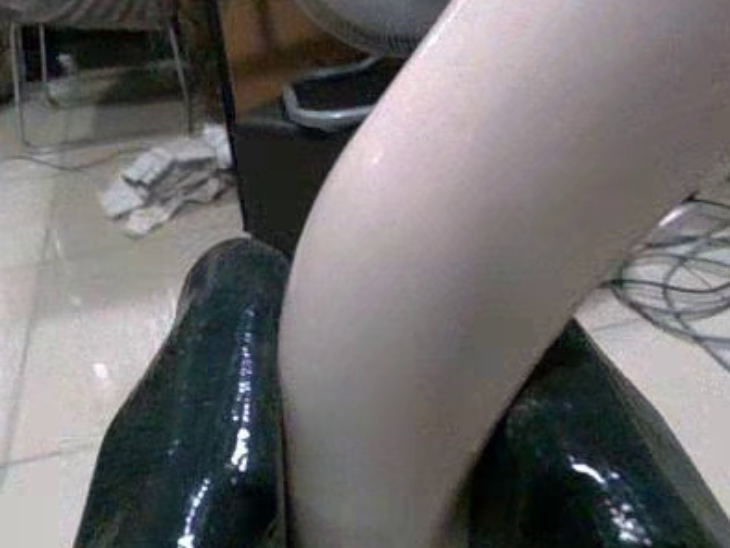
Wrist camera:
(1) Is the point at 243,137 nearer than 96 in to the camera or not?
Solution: Yes
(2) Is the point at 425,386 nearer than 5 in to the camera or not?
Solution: Yes
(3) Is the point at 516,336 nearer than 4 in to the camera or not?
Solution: Yes
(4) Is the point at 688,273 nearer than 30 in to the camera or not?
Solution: No
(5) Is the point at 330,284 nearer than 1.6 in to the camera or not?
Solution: No
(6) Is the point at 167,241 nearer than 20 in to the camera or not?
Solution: No
